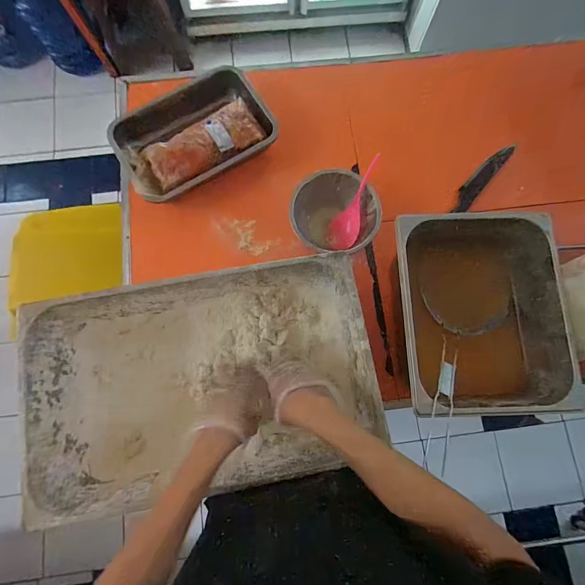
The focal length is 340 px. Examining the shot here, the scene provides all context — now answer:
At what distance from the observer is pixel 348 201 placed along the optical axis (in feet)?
2.205

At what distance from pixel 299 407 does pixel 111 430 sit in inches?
14.59

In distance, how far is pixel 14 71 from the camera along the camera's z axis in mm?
1745

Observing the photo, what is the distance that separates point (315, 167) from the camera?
2.446ft

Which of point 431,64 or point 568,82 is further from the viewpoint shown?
point 568,82

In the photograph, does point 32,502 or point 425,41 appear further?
point 425,41

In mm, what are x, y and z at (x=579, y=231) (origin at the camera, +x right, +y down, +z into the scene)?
(728, -155, 863)

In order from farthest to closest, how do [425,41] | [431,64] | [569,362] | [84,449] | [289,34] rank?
1. [289,34]
2. [425,41]
3. [431,64]
4. [84,449]
5. [569,362]

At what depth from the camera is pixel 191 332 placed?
0.659m

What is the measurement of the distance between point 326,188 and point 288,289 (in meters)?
0.213

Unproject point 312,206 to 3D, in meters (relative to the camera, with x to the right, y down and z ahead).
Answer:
(0.041, -0.171, 0.679)

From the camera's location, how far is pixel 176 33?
1662 millimetres

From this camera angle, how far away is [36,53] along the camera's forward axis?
1.689 meters

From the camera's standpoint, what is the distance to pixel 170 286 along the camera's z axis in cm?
54.1

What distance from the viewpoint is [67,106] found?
1.791 metres

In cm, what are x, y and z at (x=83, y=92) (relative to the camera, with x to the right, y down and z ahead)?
(-111.8, -106.9, 182.1)

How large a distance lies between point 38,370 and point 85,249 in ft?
1.660

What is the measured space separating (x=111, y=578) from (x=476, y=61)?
3.463 feet

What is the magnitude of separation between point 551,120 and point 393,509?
3.432 ft

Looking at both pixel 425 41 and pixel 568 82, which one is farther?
pixel 425 41

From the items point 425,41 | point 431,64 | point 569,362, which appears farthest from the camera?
point 425,41

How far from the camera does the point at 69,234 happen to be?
92.5 centimetres

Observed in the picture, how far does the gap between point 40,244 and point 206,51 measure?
1407 millimetres
